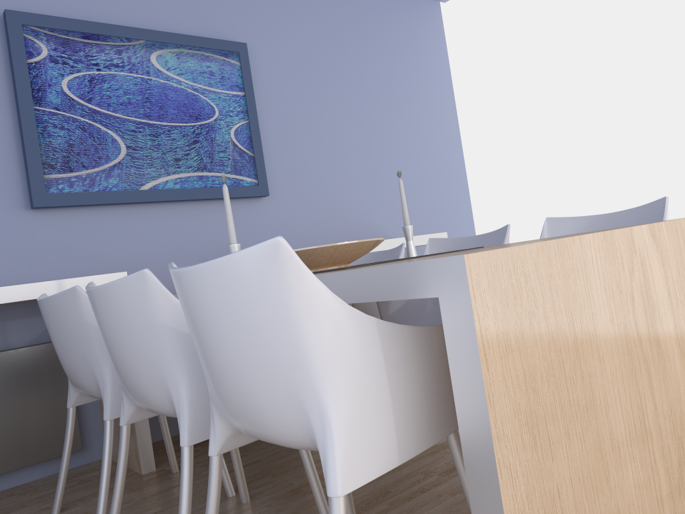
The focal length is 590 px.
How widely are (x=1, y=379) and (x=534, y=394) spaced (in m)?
2.31

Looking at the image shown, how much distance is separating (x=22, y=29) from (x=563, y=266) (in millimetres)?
2662

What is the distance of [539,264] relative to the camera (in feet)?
3.61

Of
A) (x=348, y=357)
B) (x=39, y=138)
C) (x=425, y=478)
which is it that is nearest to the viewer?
(x=348, y=357)

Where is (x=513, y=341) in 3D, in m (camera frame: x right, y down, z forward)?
(0.30, 0.15, 1.03)

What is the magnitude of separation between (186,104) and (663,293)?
255 cm

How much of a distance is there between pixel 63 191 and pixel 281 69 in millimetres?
1572

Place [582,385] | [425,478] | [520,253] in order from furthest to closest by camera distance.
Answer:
[425,478]
[582,385]
[520,253]

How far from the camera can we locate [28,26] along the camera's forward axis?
2722mm

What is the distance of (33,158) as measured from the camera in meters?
2.67

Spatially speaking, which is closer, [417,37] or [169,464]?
[169,464]

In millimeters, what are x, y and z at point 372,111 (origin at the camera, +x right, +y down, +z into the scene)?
(213, -1017, 4145)

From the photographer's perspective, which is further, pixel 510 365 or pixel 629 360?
pixel 629 360

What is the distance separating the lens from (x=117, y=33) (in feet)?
9.77

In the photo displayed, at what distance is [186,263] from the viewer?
3156 mm

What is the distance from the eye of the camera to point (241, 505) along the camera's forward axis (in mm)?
1947

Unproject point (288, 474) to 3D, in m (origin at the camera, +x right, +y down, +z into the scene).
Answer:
(-0.20, 0.80, 2.18)

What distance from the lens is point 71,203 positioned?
2755 millimetres

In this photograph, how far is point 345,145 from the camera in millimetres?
3954

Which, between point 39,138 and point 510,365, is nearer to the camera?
point 510,365

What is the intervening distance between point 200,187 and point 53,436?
1392mm

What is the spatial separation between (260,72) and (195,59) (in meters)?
0.46

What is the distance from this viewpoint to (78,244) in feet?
9.27
